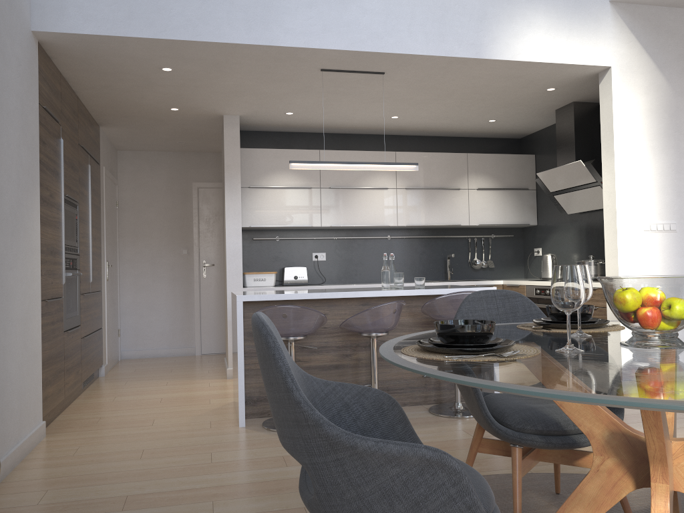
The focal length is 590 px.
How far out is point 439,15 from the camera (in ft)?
13.8

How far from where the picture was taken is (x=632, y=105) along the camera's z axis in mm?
4545

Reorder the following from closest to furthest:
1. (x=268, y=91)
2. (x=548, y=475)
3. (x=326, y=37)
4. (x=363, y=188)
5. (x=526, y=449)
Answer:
(x=526, y=449), (x=548, y=475), (x=326, y=37), (x=268, y=91), (x=363, y=188)

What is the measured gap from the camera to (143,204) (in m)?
7.17

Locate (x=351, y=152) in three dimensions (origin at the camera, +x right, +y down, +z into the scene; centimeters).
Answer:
(9, -109, 619)

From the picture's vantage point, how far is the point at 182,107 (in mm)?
5359

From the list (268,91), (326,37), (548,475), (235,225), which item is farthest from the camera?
(235,225)

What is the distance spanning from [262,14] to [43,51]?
1.45 metres

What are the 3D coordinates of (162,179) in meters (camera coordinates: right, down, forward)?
(-2.19, -0.94, 7.22)

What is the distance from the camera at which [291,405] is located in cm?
128

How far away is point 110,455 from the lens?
328cm

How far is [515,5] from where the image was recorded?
4347mm

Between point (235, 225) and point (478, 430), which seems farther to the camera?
point (235, 225)

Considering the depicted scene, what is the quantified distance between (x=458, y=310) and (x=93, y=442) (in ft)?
7.88

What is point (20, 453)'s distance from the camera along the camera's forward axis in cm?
320

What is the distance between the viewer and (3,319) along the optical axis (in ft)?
9.92

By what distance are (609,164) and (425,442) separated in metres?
2.65

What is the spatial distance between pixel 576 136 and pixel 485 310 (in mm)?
3549

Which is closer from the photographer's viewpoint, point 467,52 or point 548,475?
point 548,475

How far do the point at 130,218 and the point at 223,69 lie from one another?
132 inches

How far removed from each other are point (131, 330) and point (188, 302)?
0.74m

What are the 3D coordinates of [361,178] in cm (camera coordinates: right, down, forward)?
(20, -82, 621)
